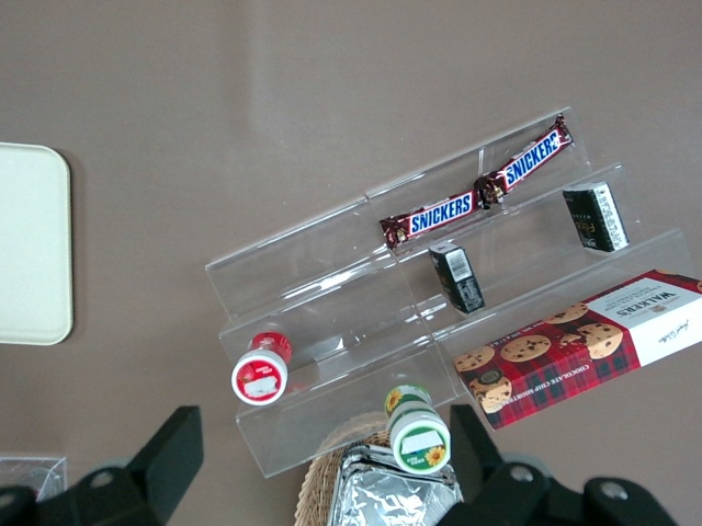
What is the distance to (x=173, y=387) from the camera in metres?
0.59

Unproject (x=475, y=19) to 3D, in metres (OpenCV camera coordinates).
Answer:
(0.148, -0.303, 0.551)

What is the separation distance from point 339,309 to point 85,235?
0.34 meters

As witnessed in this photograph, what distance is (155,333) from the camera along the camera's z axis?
22.87 inches

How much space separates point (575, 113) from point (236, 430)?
0.62 meters

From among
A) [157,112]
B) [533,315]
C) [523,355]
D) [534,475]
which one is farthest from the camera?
[157,112]

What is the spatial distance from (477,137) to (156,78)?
1.353 feet

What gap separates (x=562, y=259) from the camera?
592mm

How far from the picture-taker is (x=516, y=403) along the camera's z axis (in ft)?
1.21

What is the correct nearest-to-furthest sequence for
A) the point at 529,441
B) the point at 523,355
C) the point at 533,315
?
1. the point at 523,355
2. the point at 533,315
3. the point at 529,441

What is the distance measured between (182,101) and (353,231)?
0.883ft

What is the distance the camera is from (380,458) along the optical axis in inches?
20.39

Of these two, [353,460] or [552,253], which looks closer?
[353,460]

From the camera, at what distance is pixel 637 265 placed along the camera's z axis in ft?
1.70

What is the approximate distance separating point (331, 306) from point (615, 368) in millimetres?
335

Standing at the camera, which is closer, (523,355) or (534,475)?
(534,475)

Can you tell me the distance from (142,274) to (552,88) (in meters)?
0.59

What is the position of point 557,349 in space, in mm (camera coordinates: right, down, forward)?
(173, 77, 378)

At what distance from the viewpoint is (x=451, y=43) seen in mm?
553

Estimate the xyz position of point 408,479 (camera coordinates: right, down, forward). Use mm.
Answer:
(61, 264, 525)

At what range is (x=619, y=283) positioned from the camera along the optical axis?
19.69 inches

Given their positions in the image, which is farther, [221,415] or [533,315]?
[221,415]

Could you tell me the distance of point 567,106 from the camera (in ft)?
1.88
